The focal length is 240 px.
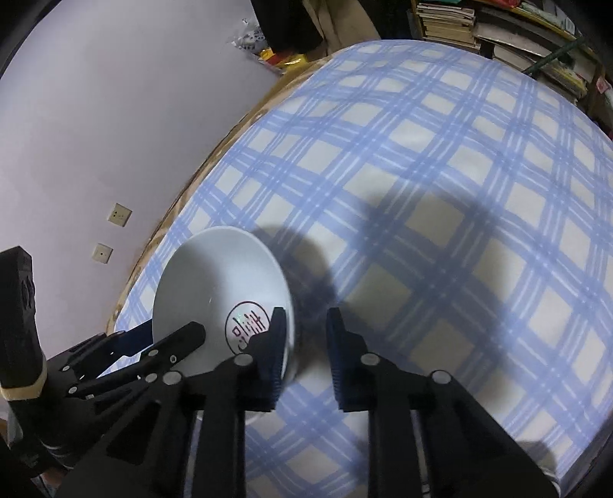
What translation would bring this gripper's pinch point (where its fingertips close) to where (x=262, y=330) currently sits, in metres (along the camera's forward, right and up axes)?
(0.020, -0.030, -0.014)

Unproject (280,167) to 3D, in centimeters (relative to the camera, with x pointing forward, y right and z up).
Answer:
(19.6, -2.2, 7.5)

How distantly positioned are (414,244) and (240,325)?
12.7cm

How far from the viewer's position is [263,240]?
17.7cm

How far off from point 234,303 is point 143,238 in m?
1.033

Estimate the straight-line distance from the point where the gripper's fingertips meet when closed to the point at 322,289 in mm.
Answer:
23

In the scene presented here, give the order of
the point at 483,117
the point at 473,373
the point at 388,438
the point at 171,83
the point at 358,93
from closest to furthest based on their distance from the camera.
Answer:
the point at 388,438
the point at 473,373
the point at 483,117
the point at 358,93
the point at 171,83

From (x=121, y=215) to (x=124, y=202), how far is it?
0.063m

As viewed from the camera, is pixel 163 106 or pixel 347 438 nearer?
pixel 347 438

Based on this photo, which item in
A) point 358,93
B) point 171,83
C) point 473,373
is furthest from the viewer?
point 171,83

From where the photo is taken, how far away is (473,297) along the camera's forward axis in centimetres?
10.5

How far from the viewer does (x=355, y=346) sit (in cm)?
8.8

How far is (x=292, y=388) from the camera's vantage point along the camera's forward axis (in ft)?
0.435

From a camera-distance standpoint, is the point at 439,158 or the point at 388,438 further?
the point at 439,158

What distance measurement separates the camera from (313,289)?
0.147m

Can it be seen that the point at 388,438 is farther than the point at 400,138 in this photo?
No

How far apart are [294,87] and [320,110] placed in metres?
0.111

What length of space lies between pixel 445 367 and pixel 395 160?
13.8 cm

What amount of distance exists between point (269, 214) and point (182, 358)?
12.5cm

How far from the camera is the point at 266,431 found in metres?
0.130

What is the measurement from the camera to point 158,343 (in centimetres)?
12.0

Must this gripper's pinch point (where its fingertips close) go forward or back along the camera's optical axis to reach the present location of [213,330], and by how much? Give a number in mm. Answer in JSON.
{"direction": "forward", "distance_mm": 30}

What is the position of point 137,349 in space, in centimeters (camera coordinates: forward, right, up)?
(14.2, -13.4, -7.7)

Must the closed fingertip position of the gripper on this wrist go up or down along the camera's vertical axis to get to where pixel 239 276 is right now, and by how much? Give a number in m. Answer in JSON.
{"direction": "up", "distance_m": 0.021}

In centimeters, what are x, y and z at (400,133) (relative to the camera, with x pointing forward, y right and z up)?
(15.6, 7.4, 9.3)

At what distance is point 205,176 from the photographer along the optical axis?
0.875 feet

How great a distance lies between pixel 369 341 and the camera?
12.2 cm
